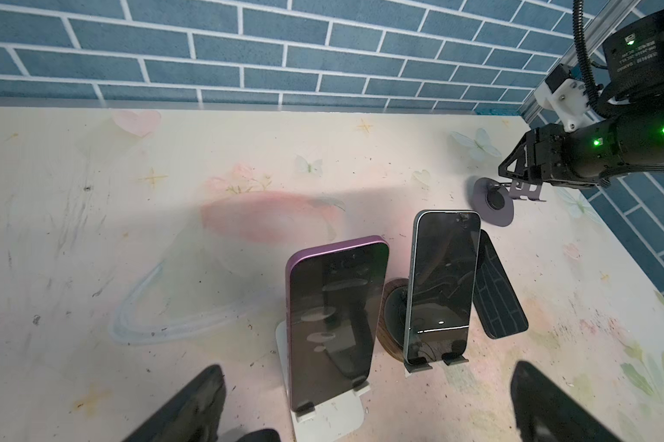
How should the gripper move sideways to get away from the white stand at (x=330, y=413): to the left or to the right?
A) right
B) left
A) right
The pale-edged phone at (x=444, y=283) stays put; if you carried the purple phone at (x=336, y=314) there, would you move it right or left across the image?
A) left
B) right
B) right
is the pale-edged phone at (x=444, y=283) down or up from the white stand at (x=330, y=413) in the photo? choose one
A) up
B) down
A) up
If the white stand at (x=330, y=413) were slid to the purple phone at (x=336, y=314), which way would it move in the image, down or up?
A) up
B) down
A) up
